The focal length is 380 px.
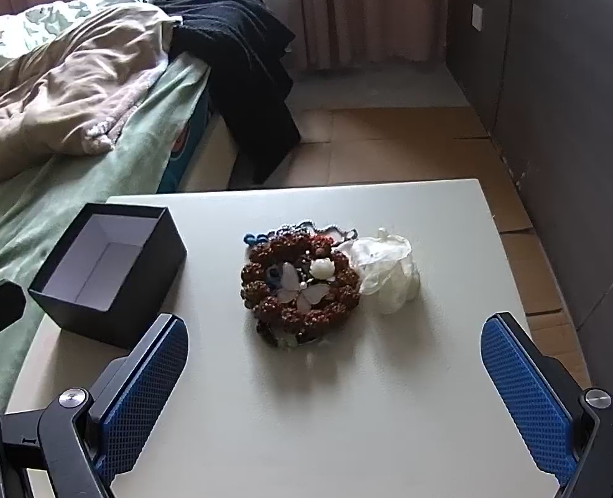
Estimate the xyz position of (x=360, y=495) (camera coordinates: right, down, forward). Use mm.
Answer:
(30, 154, 201)

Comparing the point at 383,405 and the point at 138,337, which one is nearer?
the point at 383,405

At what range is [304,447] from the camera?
0.228m

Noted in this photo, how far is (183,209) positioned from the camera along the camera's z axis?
16.03 inches

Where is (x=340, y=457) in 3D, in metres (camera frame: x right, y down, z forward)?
(0.020, 0.135, 0.221)

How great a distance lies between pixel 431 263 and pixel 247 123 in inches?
32.96

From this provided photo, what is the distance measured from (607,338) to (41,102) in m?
1.139

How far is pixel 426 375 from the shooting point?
24.9cm

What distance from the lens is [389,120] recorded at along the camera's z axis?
4.268ft

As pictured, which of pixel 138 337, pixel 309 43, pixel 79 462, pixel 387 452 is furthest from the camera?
pixel 309 43

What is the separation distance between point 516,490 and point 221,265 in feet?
0.985

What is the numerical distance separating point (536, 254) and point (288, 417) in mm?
818

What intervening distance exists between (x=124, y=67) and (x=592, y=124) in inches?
37.83

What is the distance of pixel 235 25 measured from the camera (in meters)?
0.976

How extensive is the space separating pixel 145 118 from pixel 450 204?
526 mm

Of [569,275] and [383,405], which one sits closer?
[383,405]

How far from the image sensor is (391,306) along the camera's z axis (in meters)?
0.279

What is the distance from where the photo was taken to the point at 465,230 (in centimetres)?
32.9

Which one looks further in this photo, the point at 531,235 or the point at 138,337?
the point at 531,235

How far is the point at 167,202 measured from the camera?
418 millimetres

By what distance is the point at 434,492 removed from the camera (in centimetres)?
19.3

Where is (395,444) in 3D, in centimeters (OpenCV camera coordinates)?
(5.5, 12.8, 22.0)

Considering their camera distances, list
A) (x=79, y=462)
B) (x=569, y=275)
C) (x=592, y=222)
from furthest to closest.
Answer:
(x=569, y=275), (x=592, y=222), (x=79, y=462)
